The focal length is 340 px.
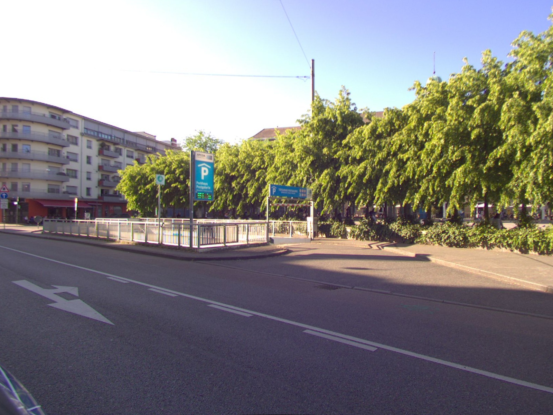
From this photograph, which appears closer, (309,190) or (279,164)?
(309,190)

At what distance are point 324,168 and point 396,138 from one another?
17.7 feet

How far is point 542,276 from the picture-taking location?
8020mm

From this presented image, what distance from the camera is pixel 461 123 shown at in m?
13.4

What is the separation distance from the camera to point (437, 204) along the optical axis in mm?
17935

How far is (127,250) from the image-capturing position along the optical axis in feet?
49.2

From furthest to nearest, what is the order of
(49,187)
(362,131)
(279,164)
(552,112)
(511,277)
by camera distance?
(49,187)
(279,164)
(362,131)
(552,112)
(511,277)

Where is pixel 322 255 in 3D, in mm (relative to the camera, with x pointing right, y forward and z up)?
(1726, 12841, -1752)

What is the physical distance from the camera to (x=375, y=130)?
17201 mm

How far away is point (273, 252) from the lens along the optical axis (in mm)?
13490

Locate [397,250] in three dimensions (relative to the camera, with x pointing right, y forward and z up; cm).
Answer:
(485, 1371, -167)

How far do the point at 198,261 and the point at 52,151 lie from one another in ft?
185

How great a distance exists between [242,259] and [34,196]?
53.3 metres

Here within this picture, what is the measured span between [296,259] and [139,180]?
27.5 metres

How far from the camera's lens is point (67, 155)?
2310 inches

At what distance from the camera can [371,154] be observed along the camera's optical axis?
1695 centimetres

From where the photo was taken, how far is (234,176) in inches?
1143

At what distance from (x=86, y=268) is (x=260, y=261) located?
5244mm

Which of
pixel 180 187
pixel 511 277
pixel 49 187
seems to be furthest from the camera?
pixel 49 187

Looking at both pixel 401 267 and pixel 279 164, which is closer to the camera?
pixel 401 267

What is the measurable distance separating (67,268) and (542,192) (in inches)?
586

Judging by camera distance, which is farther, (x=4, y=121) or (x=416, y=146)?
(x=4, y=121)

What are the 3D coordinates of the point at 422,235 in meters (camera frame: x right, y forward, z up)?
(6.67, 15.67, -1.24)
